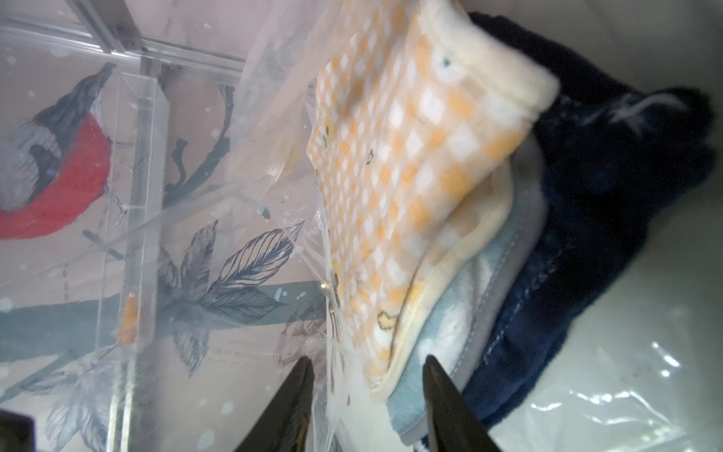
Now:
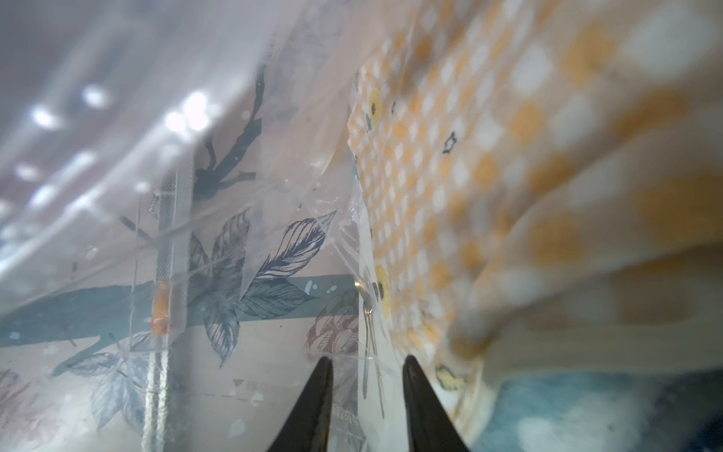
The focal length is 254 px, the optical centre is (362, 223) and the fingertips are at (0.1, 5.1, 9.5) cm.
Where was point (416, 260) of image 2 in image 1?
[352, 244]
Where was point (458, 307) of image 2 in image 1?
[374, 269]
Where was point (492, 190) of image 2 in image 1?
[388, 188]
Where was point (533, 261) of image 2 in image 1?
[414, 228]
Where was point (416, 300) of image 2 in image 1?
[354, 274]
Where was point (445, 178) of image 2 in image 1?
[367, 182]
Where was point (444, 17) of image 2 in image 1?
[369, 67]
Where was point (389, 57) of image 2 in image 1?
[336, 91]
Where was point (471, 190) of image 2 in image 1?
[379, 188]
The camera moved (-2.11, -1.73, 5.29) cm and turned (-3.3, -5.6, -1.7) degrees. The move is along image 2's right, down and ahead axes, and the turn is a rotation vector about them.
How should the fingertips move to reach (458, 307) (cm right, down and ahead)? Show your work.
Same point in image 1: (374, 269)
Lens distortion: small
With the camera's turn undone = (374, 269) rotated by (3.3, 5.6, 1.7) degrees = (398, 255)
Disparity in x = 398 - 458 = -60 px
Pixels from centre = 398 - 362 = 36 px
Depth = (focal length * move right - pixels from centre * move ahead) / disparity = (254 * (-2.11) - 36 * 5.29) / (-60) = (-535.94 - 190.44) / (-60) = -726.38 / (-60) = 12.1 cm
Right of the camera: about 4.6 cm
Down from the camera: about 3.8 cm
From the fingertips = (right, down, depth) - fingertips = (4.6, 3.8, 12.1) - (0.1, 5.1, 9.5) = (4.5, -1.3, 2.6) cm
Would the fingertips close on that exact spot? no
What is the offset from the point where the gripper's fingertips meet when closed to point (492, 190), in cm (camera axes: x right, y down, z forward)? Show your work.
Same point in image 1: (388, 188)
Lens distortion: small
With the camera's turn undone = (388, 188) rotated by (3.3, 5.6, 1.7) degrees = (415, 173)
Disparity in x = 415 - 492 = -77 px
Pixels from centre = 415 - 362 = 53 px
Depth = (focal length * move right - pixels from centre * move ahead) / disparity = (254 * (-2.11) - 53 * 5.29) / (-77) = (-535.94 - 280.37) / (-77) = -816.31 / (-77) = 10.6 cm
Right of the camera = (x - centre x) * depth / focal length = (492 - 362) * 10.6 / 254 = 5.4 cm
Down from the camera = (y - centre y) * depth / focal length = (190 - 223) * 10.6 / 254 = -1.4 cm
From the fingertips = (right, down, depth) - fingertips = (5.4, -1.4, 10.6) - (0.1, 5.1, 9.5) = (5.3, -6.5, 1.1) cm
Would the fingertips close on that exact spot? no
